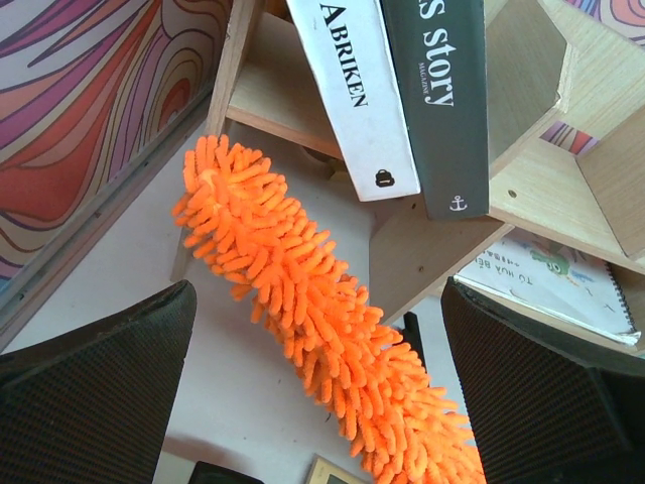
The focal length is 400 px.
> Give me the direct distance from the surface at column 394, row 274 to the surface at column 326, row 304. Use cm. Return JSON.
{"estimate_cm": 25.5}
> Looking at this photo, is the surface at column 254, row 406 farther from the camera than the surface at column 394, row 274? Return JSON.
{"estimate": false}
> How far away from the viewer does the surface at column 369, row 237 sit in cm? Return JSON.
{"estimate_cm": 60.1}
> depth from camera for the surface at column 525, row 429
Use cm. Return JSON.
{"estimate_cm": 8.8}
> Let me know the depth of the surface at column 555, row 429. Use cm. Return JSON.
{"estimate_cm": 7.7}
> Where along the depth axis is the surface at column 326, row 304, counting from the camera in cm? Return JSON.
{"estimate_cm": 25.4}
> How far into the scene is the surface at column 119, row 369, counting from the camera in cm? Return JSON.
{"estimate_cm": 9.4}
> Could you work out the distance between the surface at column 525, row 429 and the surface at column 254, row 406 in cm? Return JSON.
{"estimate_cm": 35.4}
